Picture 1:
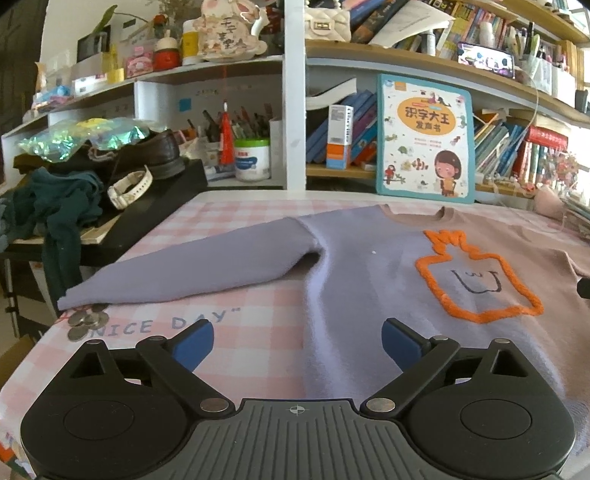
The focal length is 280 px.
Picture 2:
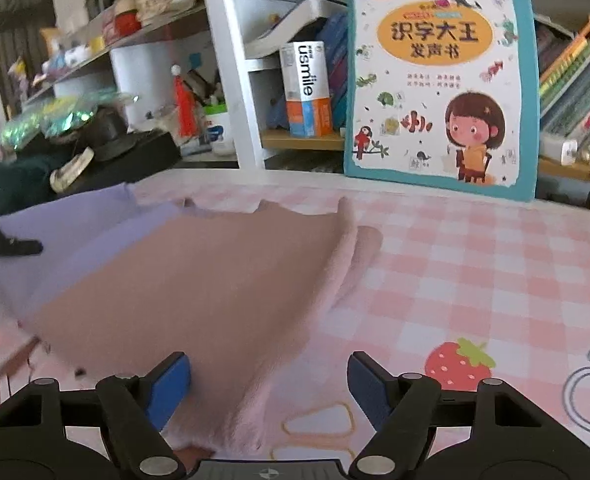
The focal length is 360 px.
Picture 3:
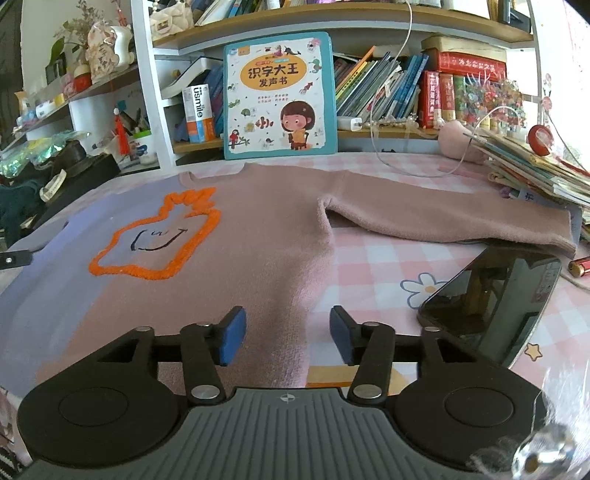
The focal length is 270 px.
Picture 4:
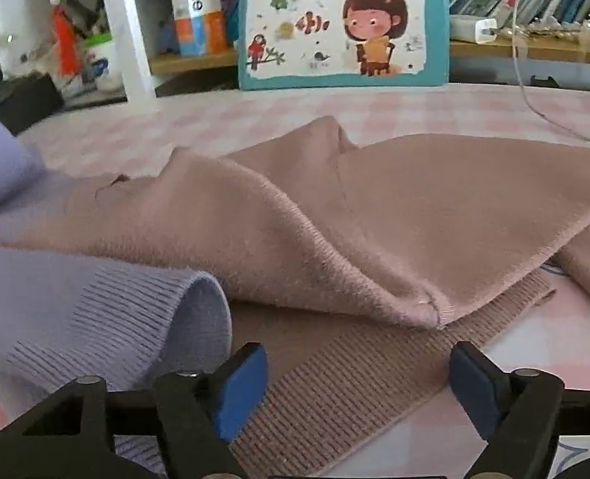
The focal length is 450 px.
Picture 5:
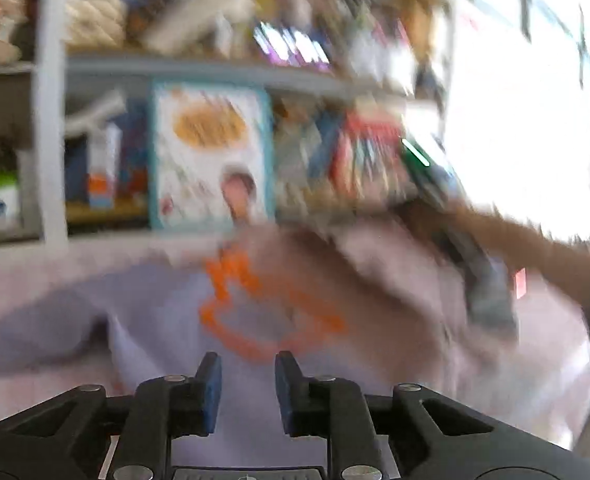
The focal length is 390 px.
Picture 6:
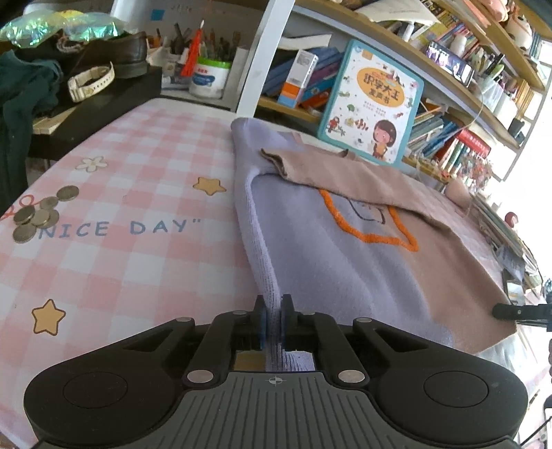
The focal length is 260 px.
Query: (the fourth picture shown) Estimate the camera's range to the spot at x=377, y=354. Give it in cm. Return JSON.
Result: {"value_cm": 14.7}
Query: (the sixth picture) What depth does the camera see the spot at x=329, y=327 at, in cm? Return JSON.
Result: {"value_cm": 8.7}
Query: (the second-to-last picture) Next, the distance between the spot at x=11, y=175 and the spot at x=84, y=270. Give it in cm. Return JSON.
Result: {"value_cm": 30.3}
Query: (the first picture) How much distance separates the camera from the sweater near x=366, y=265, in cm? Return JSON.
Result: {"value_cm": 29.1}
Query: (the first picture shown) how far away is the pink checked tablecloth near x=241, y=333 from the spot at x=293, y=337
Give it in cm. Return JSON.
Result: {"value_cm": 4.1}
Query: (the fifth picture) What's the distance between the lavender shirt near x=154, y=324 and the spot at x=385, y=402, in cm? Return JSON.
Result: {"value_cm": 31.7}
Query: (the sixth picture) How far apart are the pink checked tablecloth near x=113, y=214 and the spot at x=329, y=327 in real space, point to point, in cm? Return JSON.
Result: {"value_cm": 18.9}
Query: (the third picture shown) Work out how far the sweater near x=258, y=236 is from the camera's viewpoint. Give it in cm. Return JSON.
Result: {"value_cm": 25.5}
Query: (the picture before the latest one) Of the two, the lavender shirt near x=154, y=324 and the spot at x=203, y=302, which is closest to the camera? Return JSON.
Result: {"value": "lavender shirt near x=154, y=324"}
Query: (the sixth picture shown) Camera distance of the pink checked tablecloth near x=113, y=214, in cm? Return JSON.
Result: {"value_cm": 18.3}
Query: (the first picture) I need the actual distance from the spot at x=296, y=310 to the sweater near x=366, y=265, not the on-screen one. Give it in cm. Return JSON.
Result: {"value_cm": 9.6}
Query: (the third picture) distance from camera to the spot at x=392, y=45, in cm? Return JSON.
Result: {"value_cm": 49.0}
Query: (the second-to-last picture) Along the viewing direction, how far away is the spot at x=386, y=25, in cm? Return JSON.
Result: {"value_cm": 88.0}
